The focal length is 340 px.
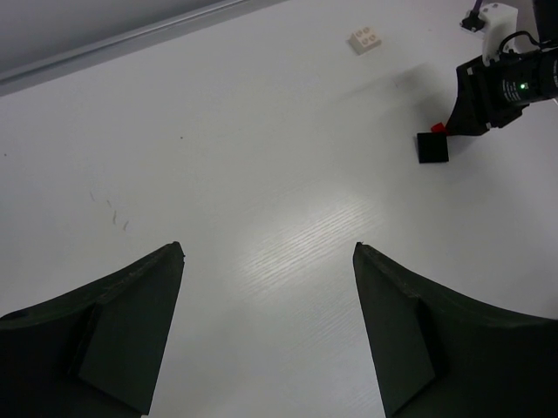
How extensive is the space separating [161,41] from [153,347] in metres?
0.52

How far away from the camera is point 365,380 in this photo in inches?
17.07

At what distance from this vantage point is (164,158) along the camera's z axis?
0.46m

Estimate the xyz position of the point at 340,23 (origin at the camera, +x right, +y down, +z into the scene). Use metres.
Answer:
(0.098, -0.314, 0.574)

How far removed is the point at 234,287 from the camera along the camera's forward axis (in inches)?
17.08

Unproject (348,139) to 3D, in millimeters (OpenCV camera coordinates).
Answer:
(100, -106, 518)

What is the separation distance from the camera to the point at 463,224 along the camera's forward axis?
1.696 ft

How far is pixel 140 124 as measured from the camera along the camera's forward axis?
468mm

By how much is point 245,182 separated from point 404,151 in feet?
0.83

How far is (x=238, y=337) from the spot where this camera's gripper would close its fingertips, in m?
0.31

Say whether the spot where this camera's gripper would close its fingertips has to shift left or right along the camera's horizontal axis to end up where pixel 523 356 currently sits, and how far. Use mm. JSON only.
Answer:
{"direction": "right", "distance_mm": 42}

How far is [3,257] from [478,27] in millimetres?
645

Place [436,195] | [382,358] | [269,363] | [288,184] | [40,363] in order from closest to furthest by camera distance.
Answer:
[40,363], [382,358], [269,363], [288,184], [436,195]

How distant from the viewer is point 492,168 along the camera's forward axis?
553mm

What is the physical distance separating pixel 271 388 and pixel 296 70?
455 mm

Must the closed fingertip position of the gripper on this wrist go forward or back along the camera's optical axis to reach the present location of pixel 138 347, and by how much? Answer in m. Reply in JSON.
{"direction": "back", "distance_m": 0.045}

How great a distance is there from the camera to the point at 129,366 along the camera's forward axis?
0.10 m

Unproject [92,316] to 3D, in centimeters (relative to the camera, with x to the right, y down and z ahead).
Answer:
(-4.5, 2.5, 8.0)

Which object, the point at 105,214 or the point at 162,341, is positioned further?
the point at 105,214

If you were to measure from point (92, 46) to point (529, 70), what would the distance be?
23.04 inches

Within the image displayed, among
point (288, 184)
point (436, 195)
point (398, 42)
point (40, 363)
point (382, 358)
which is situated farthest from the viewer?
point (398, 42)

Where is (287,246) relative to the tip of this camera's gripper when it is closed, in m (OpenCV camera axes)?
(0.013, 0.031, 0.311)

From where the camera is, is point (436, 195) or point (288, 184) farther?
point (436, 195)

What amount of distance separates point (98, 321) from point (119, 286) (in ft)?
0.05

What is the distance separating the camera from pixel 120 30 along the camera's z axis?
519 mm

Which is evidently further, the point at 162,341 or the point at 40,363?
the point at 162,341

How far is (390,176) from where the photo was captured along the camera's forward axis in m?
0.52
